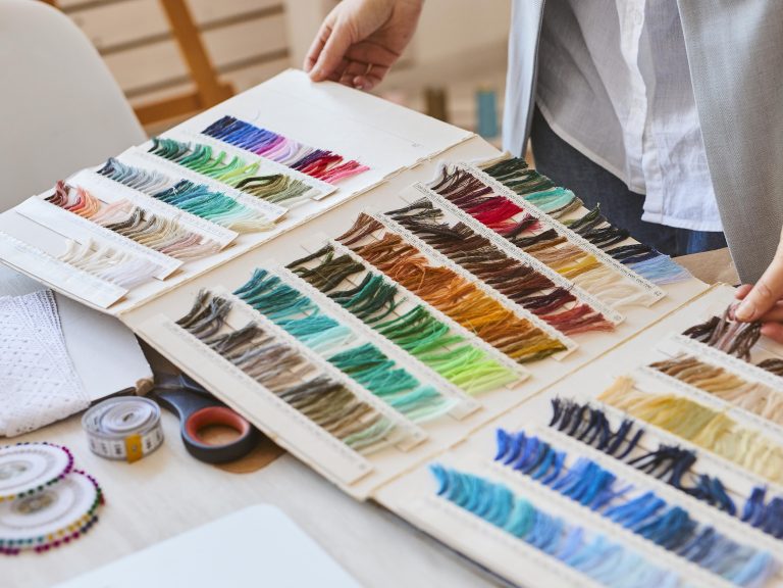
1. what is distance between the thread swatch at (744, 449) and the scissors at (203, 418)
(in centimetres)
38.5
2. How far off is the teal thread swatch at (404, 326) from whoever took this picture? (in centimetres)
118.6
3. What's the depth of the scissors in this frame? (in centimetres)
113.8
